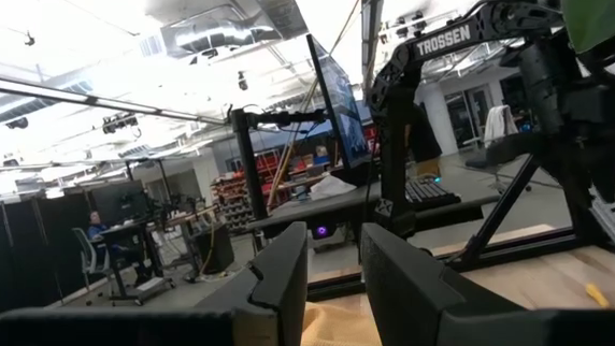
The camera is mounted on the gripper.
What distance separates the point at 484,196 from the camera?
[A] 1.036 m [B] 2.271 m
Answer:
[A] 1.036 m
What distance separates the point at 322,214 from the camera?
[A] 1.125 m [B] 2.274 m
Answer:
[A] 1.125 m
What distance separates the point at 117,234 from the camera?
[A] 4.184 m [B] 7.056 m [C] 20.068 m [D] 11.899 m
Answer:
[A] 4.184 m
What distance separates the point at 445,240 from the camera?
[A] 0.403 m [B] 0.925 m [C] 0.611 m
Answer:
[B] 0.925 m
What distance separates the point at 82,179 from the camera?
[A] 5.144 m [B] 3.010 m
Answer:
[A] 5.144 m
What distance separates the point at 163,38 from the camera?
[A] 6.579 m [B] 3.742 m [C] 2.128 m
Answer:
[B] 3.742 m
